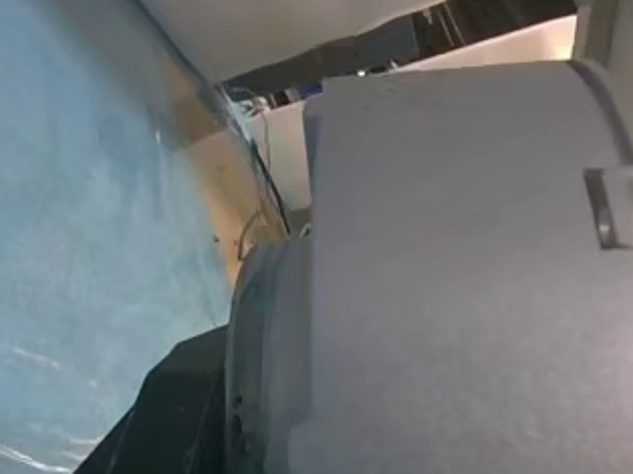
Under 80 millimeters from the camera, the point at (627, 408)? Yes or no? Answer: yes
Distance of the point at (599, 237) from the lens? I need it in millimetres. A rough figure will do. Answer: 66
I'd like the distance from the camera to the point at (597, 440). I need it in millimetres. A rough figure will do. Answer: 59
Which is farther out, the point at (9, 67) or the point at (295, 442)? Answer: point at (9, 67)
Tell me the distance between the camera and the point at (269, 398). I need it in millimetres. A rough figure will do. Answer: 69
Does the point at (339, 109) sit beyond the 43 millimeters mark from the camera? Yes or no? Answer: yes
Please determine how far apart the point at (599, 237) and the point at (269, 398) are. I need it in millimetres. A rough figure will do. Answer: 32
